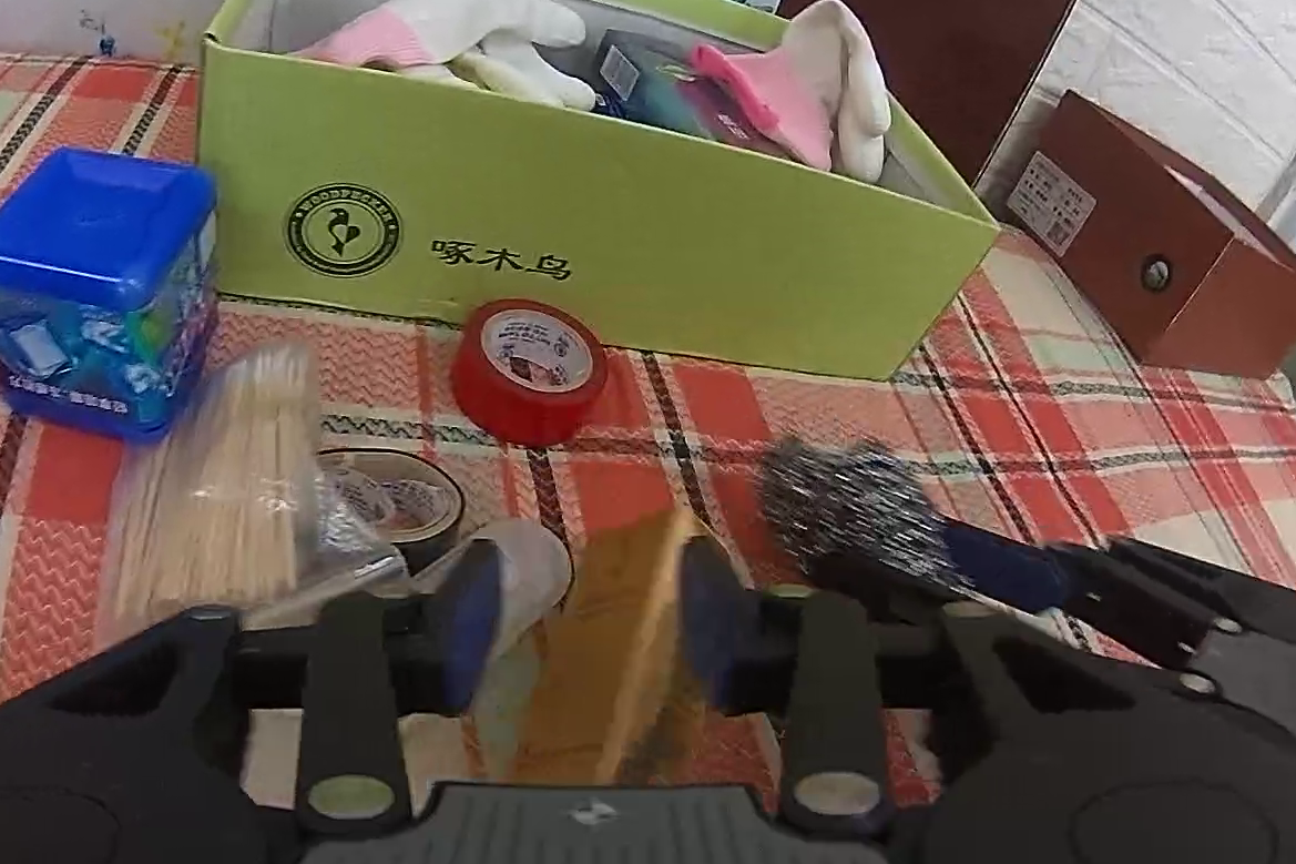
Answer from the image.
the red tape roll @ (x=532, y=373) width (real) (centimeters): 4.4
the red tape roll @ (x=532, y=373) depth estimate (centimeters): 24.4
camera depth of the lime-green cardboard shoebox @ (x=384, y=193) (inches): 9.1
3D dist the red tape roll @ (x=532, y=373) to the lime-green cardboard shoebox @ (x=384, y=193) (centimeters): 6.9
